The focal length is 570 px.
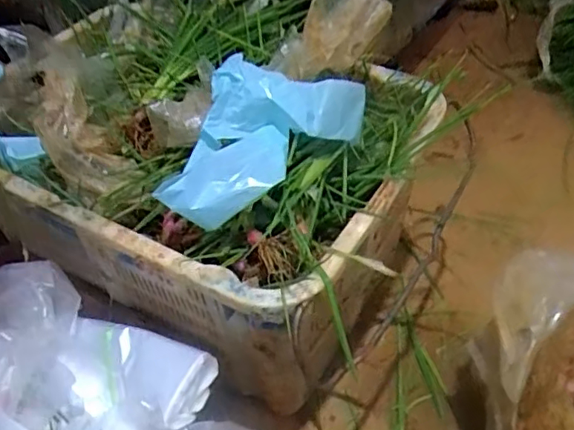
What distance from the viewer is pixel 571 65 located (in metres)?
1.324

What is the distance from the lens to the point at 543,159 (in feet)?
4.052

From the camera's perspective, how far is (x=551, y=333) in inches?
24.79

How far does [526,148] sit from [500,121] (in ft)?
0.366

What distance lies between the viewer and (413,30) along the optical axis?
4.183 ft

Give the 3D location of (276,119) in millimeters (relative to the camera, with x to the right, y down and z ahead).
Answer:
(-12, -110, 656)

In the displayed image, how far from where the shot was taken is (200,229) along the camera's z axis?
26.96 inches

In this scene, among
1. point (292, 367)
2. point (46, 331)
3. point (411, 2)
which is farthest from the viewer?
point (411, 2)

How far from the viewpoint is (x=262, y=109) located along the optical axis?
2.135 feet

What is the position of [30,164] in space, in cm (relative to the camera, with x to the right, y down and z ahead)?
(-35.5, -7.0, 78.5)

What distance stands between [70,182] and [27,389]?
268mm

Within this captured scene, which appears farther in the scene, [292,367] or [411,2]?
[411,2]

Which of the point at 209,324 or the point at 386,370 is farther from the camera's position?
the point at 386,370

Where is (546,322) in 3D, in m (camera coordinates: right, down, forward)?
(0.299, 0.124, 0.654)

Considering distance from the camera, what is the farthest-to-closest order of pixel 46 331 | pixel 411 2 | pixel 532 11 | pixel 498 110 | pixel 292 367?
1. pixel 532 11
2. pixel 498 110
3. pixel 411 2
4. pixel 46 331
5. pixel 292 367

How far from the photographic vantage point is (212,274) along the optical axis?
0.610 metres

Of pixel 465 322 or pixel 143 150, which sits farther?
pixel 465 322

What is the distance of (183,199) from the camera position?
628 millimetres

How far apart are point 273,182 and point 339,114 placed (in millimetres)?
122

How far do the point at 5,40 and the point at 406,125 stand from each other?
23.55 inches

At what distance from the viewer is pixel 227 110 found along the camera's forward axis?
660 mm

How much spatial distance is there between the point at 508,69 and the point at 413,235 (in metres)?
0.622

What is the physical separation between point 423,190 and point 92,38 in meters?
0.669
